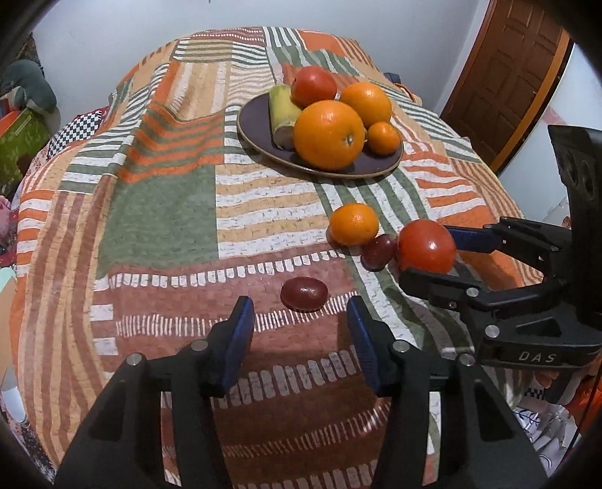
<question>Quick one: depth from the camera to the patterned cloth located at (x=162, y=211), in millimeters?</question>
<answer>163</answer>
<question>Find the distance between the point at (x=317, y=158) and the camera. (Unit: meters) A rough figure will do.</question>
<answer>0.18</answer>
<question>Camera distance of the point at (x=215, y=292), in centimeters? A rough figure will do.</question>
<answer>13</answer>
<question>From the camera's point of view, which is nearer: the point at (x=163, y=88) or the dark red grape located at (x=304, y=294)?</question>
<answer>dark red grape located at (x=304, y=294)</answer>
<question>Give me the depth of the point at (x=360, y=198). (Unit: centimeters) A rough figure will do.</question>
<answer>20</answer>
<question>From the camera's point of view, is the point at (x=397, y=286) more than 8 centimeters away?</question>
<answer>Yes.</answer>
